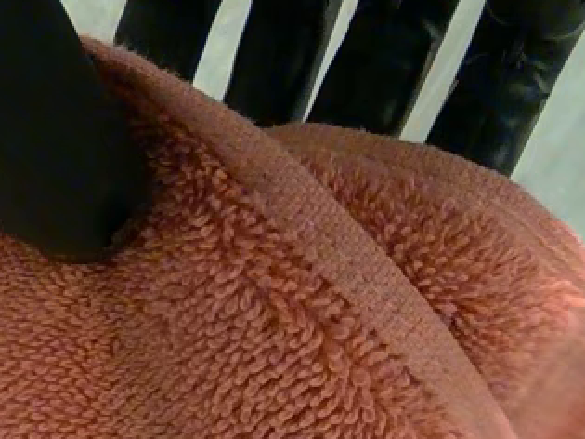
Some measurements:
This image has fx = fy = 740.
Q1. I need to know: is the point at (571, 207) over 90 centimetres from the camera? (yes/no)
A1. No.

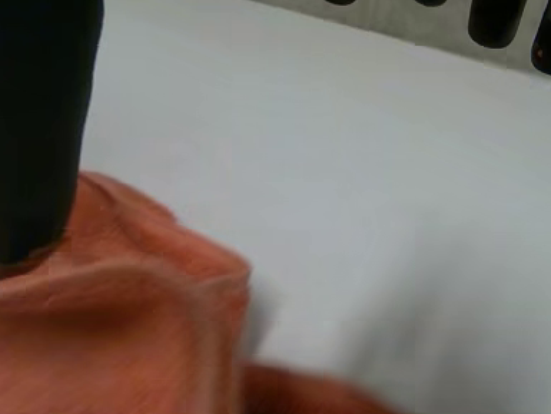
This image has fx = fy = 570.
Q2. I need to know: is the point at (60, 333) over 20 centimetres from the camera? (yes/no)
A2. Yes.

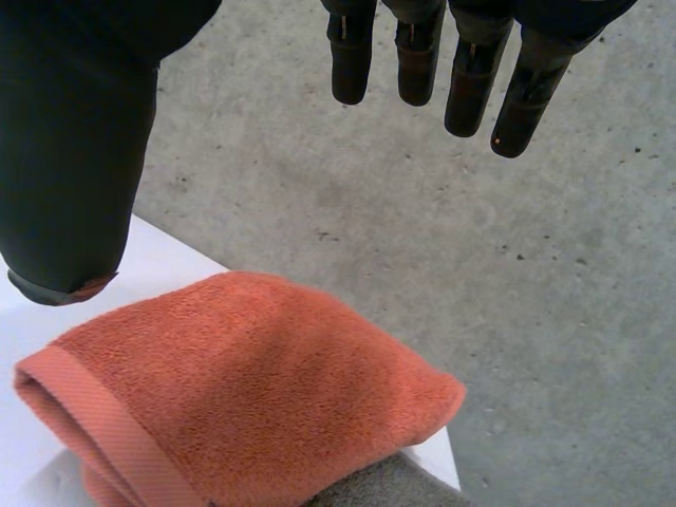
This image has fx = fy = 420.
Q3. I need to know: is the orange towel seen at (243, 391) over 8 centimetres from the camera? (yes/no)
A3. Yes.

